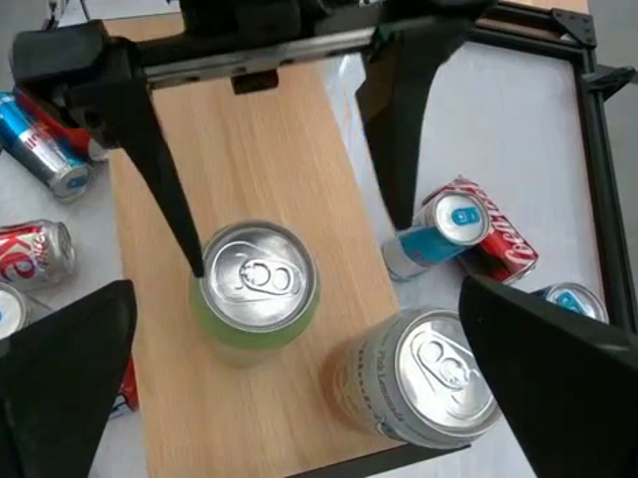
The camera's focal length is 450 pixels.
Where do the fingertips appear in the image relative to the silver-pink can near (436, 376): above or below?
above
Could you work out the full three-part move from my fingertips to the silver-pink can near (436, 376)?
right by 69 mm / down by 74 mm / forward by 65 mm
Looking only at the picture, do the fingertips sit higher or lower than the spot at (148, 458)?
higher
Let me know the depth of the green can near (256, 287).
approx. 200 mm
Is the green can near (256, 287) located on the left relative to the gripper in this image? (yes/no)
yes
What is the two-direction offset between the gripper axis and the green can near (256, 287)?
left by 11 mm / down by 39 mm
